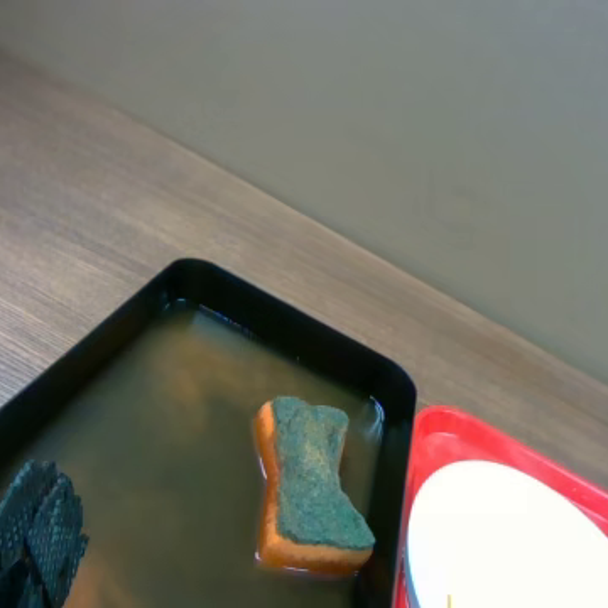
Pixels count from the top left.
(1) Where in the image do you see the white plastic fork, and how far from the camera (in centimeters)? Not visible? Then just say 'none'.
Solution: none
(2) Using the camera on my hand, how far up or down is the white plate @ (507, 541) from where I point? No need to be exact. Not visible? Then just say 'none'.
Solution: 22 cm down
